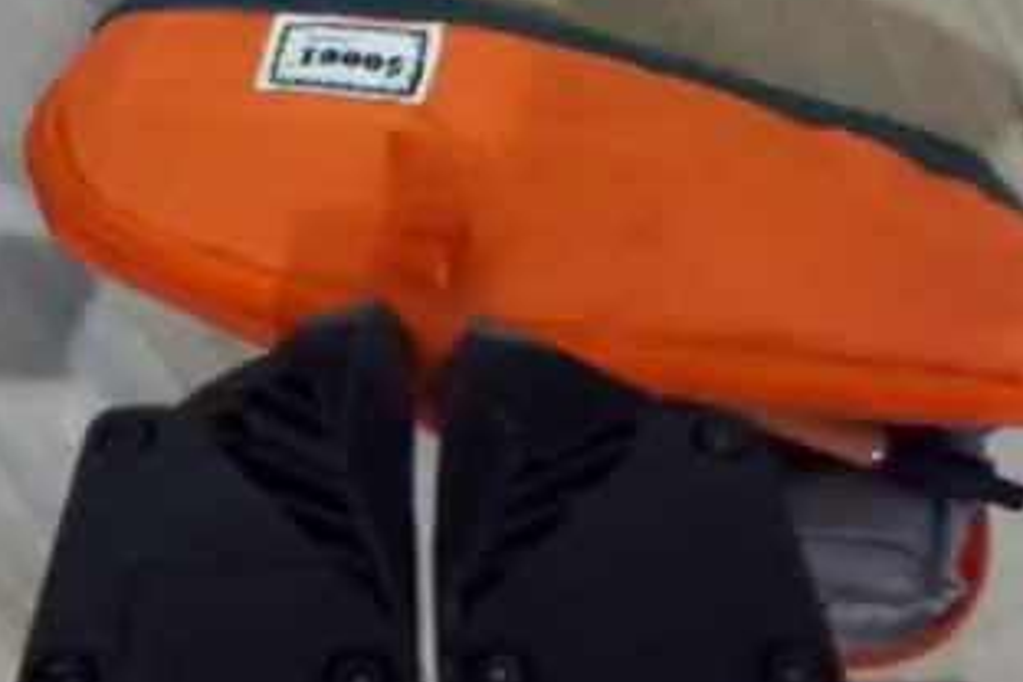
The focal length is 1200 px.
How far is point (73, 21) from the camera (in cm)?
30.3
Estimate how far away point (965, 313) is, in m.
0.23
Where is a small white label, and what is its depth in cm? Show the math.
Location: (345, 57)
Endpoints: (266, 50), (433, 64)
Apparent span = sqrt((433 - 266)^2 + (64 - 50)^2) = 168 px
True span ≈ 3.5 cm
Distance = focal length * true span / apparent span = 1200 * 3.5 / 168 = 25.0 cm
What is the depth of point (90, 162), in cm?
23.7
